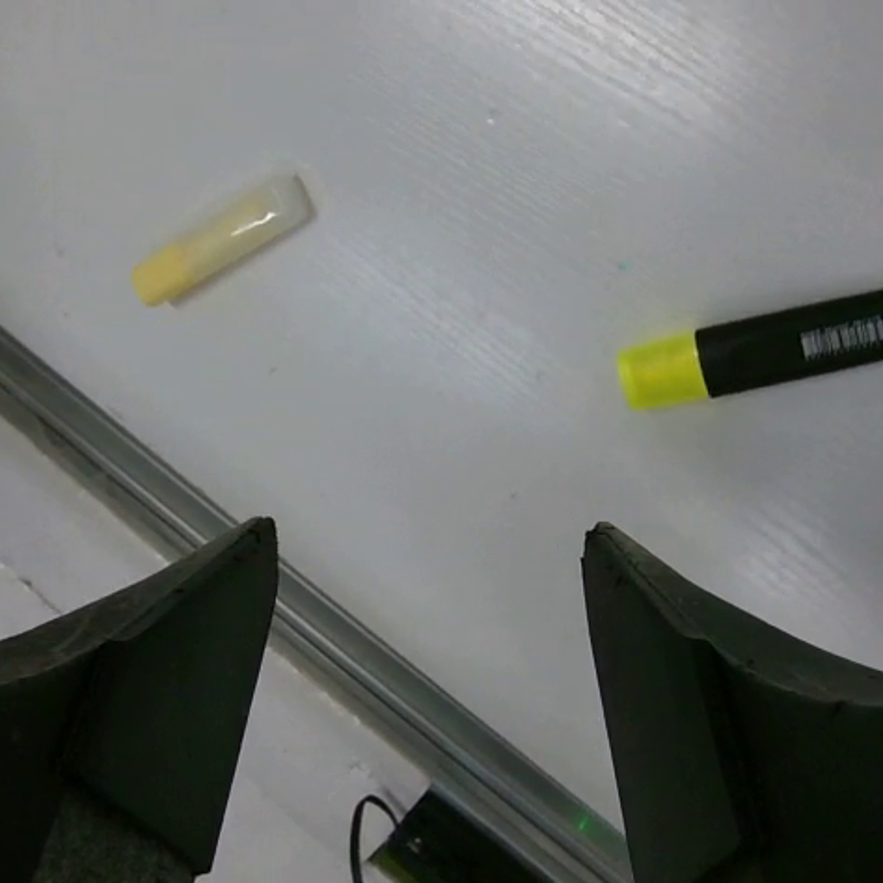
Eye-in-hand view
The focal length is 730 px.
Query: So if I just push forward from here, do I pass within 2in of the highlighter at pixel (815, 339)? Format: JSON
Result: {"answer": false}
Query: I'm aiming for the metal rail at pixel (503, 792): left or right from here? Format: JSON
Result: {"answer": "right"}
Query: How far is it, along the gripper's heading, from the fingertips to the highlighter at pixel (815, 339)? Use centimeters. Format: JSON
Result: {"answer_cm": 11.1}
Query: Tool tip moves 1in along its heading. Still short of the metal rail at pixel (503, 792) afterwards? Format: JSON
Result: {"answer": true}
